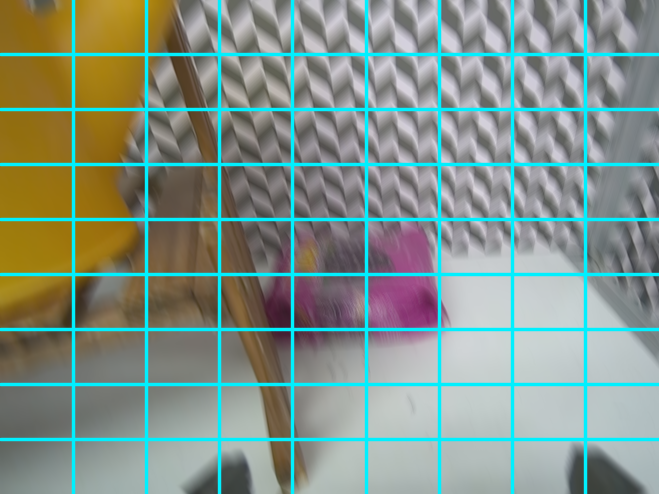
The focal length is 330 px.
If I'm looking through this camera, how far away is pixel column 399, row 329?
Approximately 30.2 centimetres
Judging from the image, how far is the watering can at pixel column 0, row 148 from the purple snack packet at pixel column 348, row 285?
Approximately 23.0 centimetres
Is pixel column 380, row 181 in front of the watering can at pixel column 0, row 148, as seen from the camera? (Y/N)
N
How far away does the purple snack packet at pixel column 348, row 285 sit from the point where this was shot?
Approximately 30.8 centimetres
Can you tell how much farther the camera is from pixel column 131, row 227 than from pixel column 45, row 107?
Approximately 3.4 centimetres
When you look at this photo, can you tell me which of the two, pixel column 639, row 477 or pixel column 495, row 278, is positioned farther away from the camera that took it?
Pixel column 495, row 278
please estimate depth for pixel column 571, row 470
Approximately 7.4 centimetres
